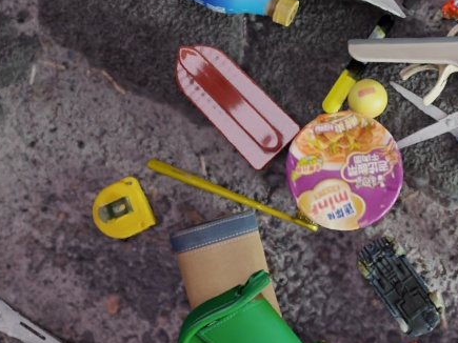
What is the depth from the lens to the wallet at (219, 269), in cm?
97.1
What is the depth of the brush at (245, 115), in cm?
97.6
